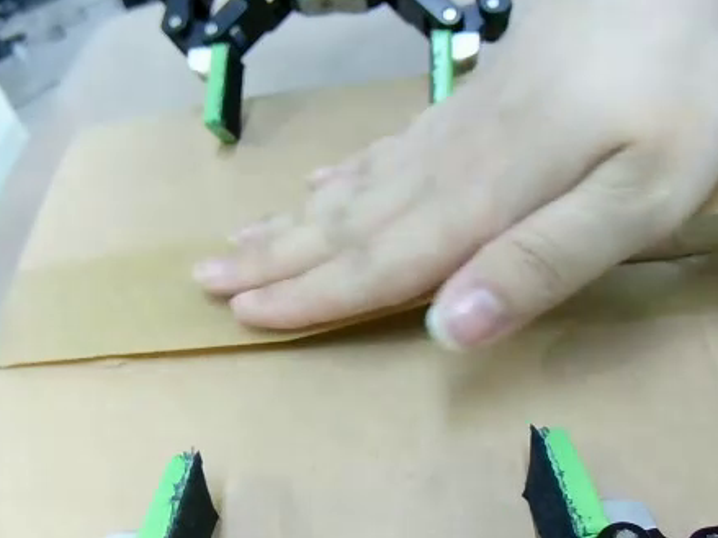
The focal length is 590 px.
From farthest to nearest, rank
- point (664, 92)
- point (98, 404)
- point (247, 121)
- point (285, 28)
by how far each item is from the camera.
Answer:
point (285, 28)
point (247, 121)
point (98, 404)
point (664, 92)

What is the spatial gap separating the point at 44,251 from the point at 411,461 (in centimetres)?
17.1

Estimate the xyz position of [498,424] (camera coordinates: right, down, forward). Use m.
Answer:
(0.038, 0.042, 0.155)

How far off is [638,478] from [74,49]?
9.603ft

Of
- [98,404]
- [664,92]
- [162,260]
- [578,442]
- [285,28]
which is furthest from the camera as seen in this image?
[285,28]

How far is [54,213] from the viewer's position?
9.38 inches

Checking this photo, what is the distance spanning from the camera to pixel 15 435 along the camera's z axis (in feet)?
0.55

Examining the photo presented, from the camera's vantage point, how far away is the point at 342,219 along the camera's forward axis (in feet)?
0.57

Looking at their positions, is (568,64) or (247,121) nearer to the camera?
(568,64)

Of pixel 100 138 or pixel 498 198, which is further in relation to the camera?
pixel 100 138

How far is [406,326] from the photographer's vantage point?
0.596 feet

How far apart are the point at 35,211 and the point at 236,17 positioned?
0.27 m

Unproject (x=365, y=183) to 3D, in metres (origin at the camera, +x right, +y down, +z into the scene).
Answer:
(0.002, -0.025, 0.176)

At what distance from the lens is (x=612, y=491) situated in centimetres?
13.7

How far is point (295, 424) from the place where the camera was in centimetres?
16.3

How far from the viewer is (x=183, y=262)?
21.0 cm

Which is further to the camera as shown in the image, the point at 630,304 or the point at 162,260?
the point at 162,260

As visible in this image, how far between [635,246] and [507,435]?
60 mm

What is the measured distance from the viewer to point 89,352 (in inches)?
7.37

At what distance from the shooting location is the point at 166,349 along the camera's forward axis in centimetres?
18.5

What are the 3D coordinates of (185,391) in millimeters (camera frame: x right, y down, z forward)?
(-53, 37, 175)

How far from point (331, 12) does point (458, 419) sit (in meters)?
0.18

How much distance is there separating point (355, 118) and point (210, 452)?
156 mm
